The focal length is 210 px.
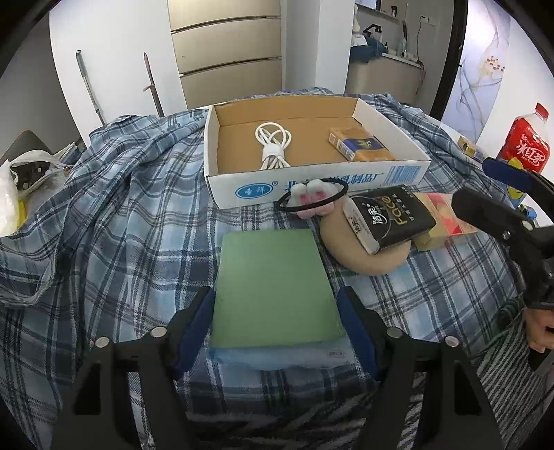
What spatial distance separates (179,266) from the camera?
0.528ft

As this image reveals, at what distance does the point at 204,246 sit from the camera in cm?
17.2

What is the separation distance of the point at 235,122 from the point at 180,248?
21.8cm

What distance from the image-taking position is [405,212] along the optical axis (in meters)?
0.14

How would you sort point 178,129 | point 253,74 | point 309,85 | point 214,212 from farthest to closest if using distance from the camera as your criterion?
point 309,85
point 253,74
point 178,129
point 214,212

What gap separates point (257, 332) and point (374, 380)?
9.1cm

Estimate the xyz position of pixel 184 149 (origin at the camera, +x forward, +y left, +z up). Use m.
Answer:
(0.258, 0.128, 0.116)

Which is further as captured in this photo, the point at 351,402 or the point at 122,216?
the point at 122,216

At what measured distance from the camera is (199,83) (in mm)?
808

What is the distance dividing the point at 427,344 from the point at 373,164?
0.525 ft

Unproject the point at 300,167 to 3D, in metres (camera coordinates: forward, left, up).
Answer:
(0.165, -0.018, 0.053)

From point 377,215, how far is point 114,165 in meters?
0.32

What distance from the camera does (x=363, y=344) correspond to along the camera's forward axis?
0.08 m

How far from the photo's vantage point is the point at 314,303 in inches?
4.53

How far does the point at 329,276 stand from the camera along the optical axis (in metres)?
0.15

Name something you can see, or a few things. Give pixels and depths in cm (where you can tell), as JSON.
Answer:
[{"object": "red soda bottle", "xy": [525, 147]}, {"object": "white cable", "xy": [274, 145]}, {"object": "fluffy white-pink charm", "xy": [313, 197], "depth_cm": 15.4}, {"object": "gold-blue pack", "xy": [360, 144], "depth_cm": 22.9}, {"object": "flat green pack", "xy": [274, 287], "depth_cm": 12.3}, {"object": "blue plaid cloth", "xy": [121, 215], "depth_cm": 19.1}]

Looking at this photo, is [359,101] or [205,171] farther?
[359,101]

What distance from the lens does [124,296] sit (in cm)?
14.3
